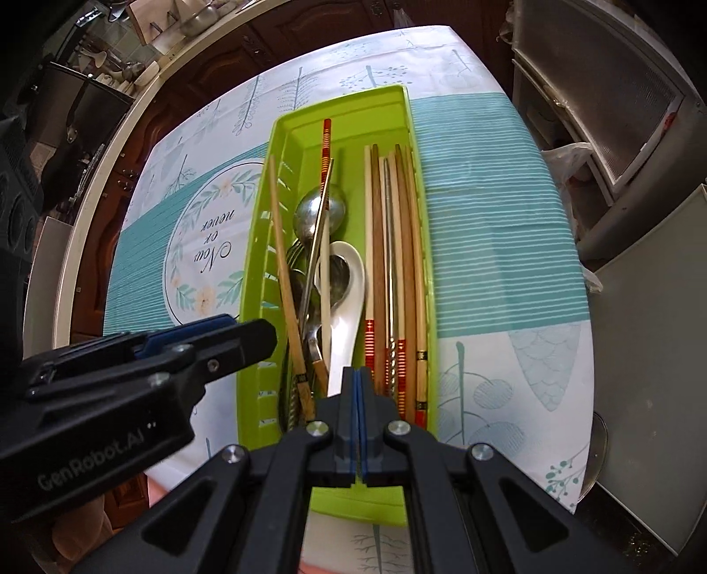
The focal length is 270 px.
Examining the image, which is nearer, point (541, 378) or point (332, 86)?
point (541, 378)

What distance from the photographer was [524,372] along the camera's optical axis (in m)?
0.142

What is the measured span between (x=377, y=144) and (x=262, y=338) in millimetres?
190

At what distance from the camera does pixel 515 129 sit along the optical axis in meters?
0.170

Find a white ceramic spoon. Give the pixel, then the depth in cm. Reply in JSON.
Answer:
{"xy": [345, 300], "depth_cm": 17.4}

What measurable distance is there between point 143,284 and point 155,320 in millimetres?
76

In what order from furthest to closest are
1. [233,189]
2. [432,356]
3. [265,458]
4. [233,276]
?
[233,189] > [233,276] > [432,356] > [265,458]

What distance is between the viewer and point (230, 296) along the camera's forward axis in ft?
0.753

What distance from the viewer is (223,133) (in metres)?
0.307

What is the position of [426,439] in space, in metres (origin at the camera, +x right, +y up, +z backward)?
(0.021, -0.040, -0.071)

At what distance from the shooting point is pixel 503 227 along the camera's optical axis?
0.163 metres

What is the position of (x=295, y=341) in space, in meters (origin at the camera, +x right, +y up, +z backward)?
(-0.037, -0.023, -0.163)

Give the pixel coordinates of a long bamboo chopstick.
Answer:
(285, 283)

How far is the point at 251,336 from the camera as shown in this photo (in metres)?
0.109

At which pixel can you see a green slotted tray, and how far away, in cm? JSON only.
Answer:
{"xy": [252, 283], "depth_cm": 16.9}

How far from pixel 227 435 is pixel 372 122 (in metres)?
0.309

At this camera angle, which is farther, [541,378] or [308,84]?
[308,84]

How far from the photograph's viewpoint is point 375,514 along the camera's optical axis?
4.58 inches

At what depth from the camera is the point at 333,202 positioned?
0.196m

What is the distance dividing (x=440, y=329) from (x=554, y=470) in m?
0.134
